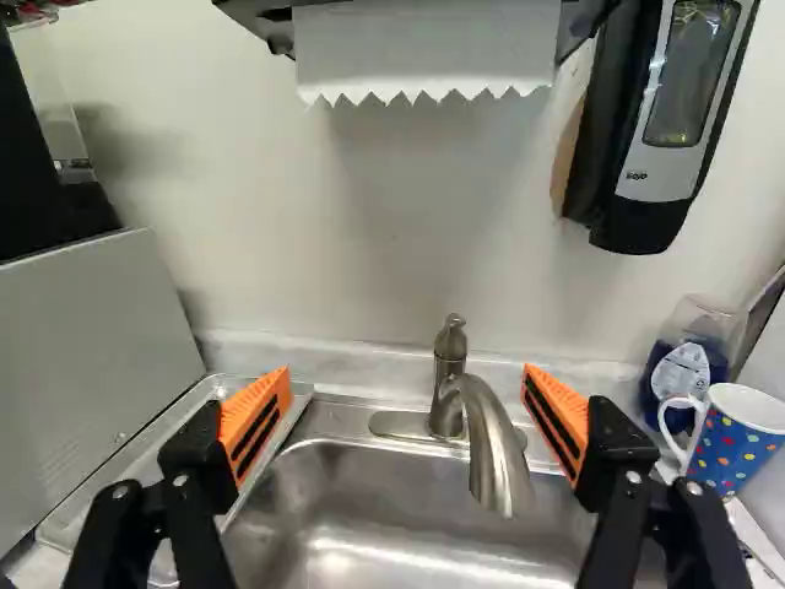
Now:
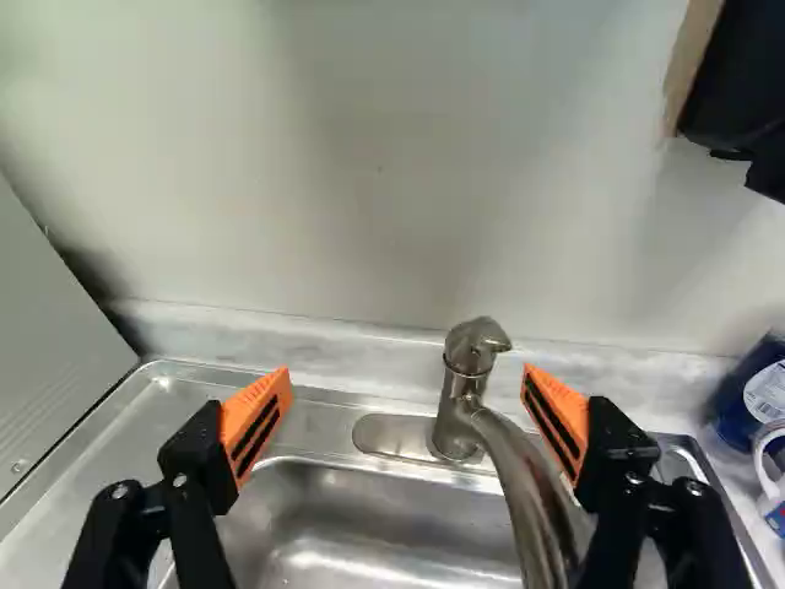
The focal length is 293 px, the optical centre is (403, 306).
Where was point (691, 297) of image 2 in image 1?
[601, 317]
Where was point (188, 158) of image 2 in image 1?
[275, 230]
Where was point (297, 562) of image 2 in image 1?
[317, 544]
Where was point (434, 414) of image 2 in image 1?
[431, 411]
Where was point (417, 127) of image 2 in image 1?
[416, 215]
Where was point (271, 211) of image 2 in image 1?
[323, 262]
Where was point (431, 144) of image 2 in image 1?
[424, 224]
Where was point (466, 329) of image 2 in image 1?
[447, 330]
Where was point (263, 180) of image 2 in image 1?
[320, 244]
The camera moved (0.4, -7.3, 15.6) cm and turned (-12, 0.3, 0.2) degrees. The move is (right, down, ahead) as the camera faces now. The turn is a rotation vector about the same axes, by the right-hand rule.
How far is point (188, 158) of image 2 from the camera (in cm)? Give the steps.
Same point in image 1: (275, 230)
Lens distortion: small
Without the rotation = (275, 230) rotated by (12, -0.3, -0.2) degrees = (262, 160)
Shift in x = 262 - 188 = 74 px
Pixels from centre = 262 - 403 = -141 px
Depth = (focal length × move right - pixels from centre × move ahead) / shift = (293 × 0.4 - (-141) × 15.6) / 74 = (117.2 - (-2199.6)) / 74 = 2316.8 / 74 = 31.3 cm
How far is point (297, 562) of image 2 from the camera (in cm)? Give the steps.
Same point in image 1: (317, 544)
Lens distortion: small
Without the rotation = (317, 544) rotated by (12, -0.3, -0.2) degrees = (327, 456)
Shift in y = 456 - 562 = -106 px
Pixels from centre = 456 - 306 = 150 px
Depth = (focal length × move down - pixels from centre × move ahead) / shift = (293 × (-7.3) - 150 × 15.6) / (-106) = (-2138.9 - 2340) / (-106) = -4478.9 / (-106) = 42.3 cm
